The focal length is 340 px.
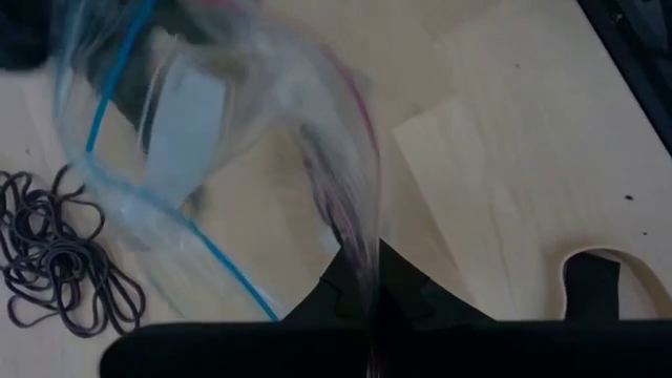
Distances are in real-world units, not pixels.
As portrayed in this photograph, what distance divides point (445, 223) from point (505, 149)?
0.173ft

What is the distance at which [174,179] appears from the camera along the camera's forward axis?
9.48 inches

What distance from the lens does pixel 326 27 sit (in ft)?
0.710

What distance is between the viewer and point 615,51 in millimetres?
176

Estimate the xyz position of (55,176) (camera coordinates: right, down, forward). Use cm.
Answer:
(-23.0, -1.2, 27.3)

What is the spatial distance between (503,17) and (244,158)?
0.583 ft

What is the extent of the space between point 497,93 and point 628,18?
0.072 metres

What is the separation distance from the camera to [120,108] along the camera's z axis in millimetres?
249

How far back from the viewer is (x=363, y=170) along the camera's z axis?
20.7 cm

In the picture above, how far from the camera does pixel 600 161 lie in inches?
6.98

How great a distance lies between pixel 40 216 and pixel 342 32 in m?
0.278

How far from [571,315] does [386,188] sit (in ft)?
0.375

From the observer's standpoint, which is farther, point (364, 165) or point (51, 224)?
point (51, 224)

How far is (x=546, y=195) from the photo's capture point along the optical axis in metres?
0.183

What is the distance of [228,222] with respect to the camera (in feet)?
0.759

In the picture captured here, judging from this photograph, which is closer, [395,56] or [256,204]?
[395,56]

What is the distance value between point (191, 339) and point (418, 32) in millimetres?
210

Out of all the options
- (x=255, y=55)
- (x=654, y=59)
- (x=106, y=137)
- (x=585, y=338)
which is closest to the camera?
(x=585, y=338)

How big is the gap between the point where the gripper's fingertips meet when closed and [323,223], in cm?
10.7

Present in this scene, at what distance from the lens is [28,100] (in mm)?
281

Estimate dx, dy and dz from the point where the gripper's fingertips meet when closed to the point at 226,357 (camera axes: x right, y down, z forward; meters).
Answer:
(-0.022, -0.002, -0.074)

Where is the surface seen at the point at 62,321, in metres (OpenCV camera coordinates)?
(-0.219, 0.103, 0.266)

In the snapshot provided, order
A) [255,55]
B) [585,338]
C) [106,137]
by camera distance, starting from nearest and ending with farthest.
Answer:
[585,338]
[255,55]
[106,137]

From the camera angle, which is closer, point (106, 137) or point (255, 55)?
point (255, 55)

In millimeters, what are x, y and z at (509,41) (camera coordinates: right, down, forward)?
(96, -85, 189)

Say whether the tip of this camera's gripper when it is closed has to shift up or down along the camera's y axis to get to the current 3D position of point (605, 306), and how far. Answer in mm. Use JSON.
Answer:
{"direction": "down", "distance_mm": 36}

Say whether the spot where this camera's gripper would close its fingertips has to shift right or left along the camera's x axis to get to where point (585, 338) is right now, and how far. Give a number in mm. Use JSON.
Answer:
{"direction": "right", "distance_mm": 16}
